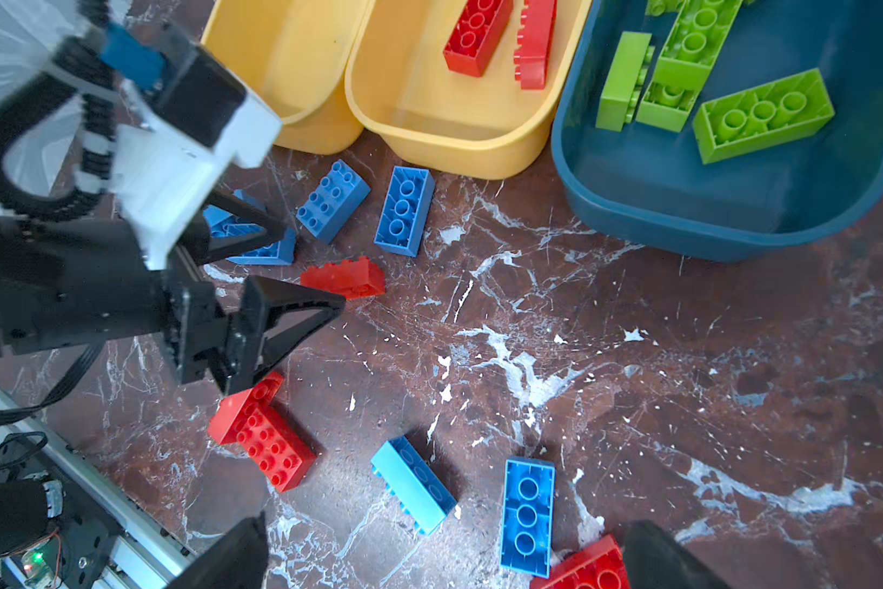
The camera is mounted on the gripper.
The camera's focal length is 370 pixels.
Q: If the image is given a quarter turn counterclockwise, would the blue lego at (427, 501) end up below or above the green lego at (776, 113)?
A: below
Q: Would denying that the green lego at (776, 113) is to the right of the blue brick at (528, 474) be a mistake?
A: yes
